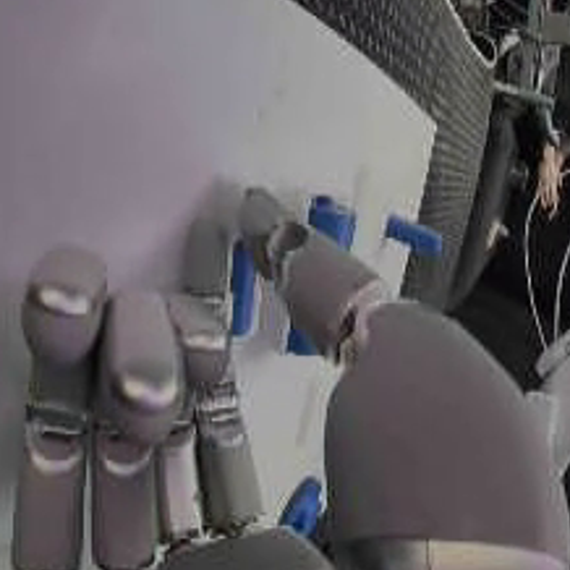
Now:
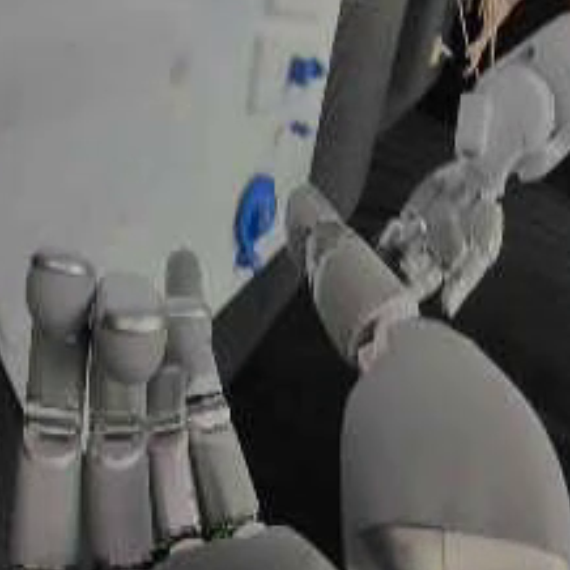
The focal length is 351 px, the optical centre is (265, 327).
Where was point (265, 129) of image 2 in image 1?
[314, 449]
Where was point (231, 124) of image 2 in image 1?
[279, 463]
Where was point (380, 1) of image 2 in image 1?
[443, 242]
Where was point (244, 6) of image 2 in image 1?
[299, 365]
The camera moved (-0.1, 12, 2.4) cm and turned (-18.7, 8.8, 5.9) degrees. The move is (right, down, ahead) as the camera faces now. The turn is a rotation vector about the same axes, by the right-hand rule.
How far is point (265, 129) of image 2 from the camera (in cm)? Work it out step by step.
Match in image 1: (314, 449)
Lens distortion: too large to triangulate
Depth by eye ≈ 29.7 cm
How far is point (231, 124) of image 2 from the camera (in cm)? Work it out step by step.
Match in image 1: (279, 463)
Lens distortion: too large to triangulate
Depth by eye ≈ 25.0 cm
